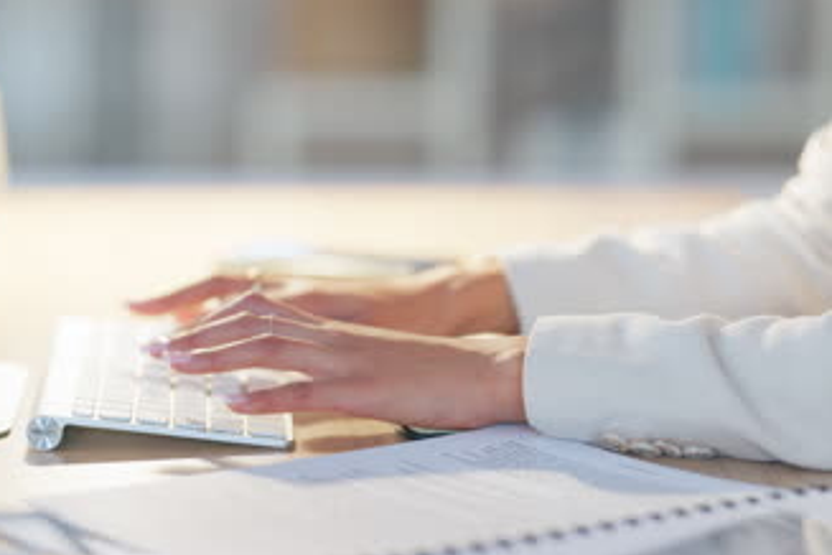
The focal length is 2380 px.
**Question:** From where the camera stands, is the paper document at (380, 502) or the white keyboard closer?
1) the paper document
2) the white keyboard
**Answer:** 1)

